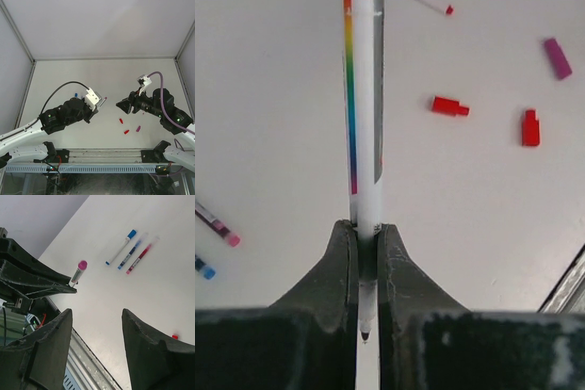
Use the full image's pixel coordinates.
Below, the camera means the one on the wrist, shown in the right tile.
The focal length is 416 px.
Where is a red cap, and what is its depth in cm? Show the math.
Position in the image: (449, 107)
Endpoints: (429, 102), (469, 111)
Apparent span = √((469 - 429)² + (111 - 102)²) = 41 px
True span ≈ 3.7 cm
Distance from the camera = focal length · true span / apparent span = 416 · 3.7 / 41 = 37.5 cm
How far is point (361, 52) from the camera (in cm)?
10.3
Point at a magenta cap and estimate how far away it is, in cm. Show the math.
Position in the image: (558, 59)
Endpoints: (549, 37), (565, 78)
Apparent span = √((565 - 549)² + (78 - 37)²) = 44 px
True span ≈ 4.3 cm
Distance from the camera = focal length · true span / apparent span = 416 · 4.3 / 44 = 40.7 cm
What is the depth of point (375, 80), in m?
0.11
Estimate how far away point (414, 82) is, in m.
0.40
